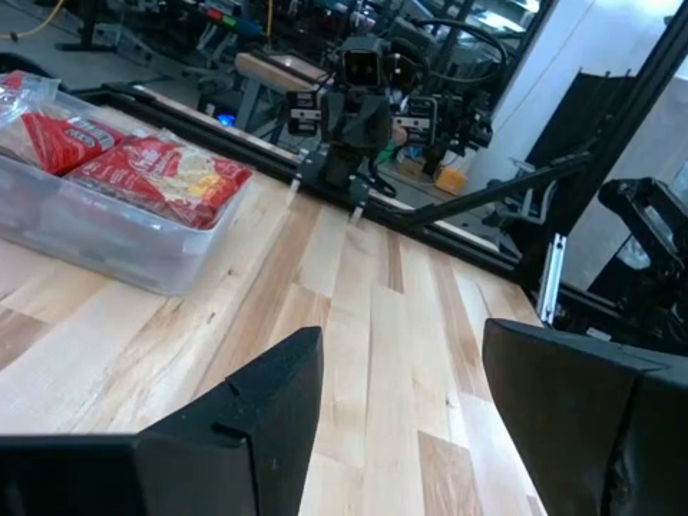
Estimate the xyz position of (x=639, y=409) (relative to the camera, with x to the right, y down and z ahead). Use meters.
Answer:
(0.036, 0.018, 0.054)

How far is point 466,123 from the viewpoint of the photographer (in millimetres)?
2190

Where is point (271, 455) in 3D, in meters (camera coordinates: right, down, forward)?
(-0.011, 0.030, 0.071)

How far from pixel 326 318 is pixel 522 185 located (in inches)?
17.81

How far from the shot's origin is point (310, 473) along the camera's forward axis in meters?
0.285

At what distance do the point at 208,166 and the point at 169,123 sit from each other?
0.321 metres

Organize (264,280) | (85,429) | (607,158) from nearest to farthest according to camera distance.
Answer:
(85,429), (264,280), (607,158)

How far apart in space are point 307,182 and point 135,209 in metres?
0.410

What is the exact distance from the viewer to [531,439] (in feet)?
0.264

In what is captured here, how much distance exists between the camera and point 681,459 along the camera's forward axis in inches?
1.77

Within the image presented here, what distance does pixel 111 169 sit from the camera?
364 millimetres

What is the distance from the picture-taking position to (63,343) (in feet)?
0.952

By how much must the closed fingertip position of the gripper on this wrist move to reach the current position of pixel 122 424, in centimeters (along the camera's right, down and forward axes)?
(-13.6, 7.2, 14.9)

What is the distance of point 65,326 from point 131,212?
0.090 meters

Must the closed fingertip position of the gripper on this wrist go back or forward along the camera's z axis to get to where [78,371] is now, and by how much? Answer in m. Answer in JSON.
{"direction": "forward", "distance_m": 0.168}

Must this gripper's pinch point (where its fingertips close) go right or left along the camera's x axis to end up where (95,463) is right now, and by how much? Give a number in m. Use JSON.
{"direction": "left", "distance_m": 0.033}

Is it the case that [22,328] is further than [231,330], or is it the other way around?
[231,330]

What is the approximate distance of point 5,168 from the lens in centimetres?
32.7

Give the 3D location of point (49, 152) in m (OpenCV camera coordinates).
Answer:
(-0.217, -0.078, 0.347)

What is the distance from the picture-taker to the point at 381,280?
0.584 m

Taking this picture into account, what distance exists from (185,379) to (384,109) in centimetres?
41.4

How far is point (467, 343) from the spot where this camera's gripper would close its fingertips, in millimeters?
449

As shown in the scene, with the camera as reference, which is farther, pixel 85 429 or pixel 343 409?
pixel 343 409

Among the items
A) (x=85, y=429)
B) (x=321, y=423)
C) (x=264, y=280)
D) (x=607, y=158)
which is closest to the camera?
(x=85, y=429)

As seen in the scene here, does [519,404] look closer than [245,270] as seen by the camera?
Yes

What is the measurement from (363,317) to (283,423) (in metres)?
0.407

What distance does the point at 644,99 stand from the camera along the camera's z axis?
0.678 metres
